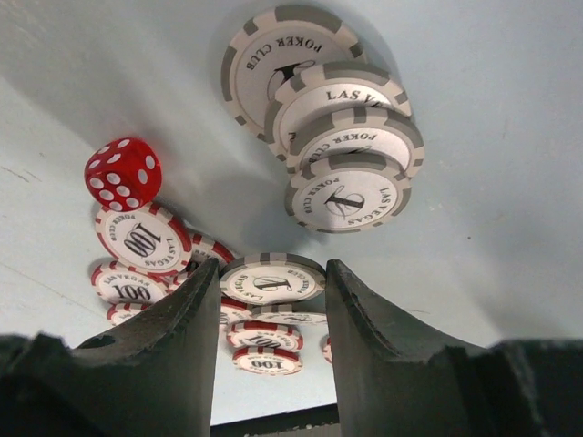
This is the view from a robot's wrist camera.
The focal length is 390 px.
The surface at 73,288 appears at a camera distance of 0.193m.
Between the surface at 522,324 and the surface at 138,174, the one that lies farther from the camera is the surface at 522,324.
Of the surface at 14,294 and the surface at 516,246, the one with the larger depth is the surface at 14,294.
Between the surface at 375,90 and the surface at 34,156, the lens is nearest to the surface at 375,90.
The segment joining the surface at 138,174 and the surface at 34,156 has a length of 0.047m.
In the real scene, the surface at 73,288 and the surface at 375,90 are separated by 0.175m, point to point.
